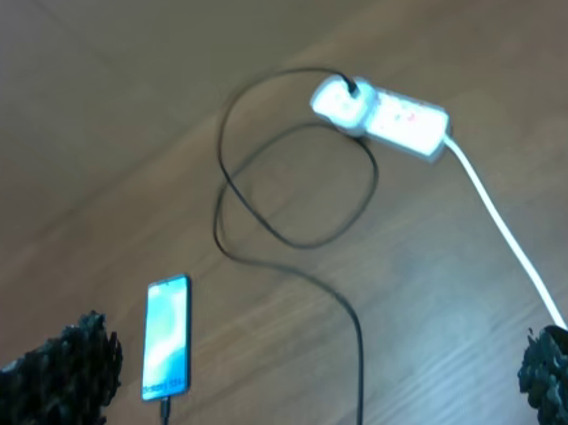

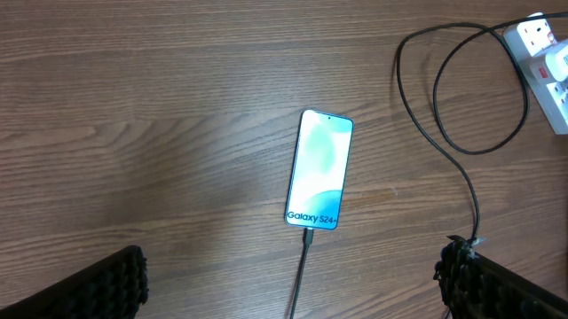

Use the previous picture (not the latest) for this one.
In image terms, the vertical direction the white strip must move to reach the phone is down.
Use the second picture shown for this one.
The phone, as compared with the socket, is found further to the left in the image.
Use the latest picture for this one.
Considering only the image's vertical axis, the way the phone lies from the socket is down.
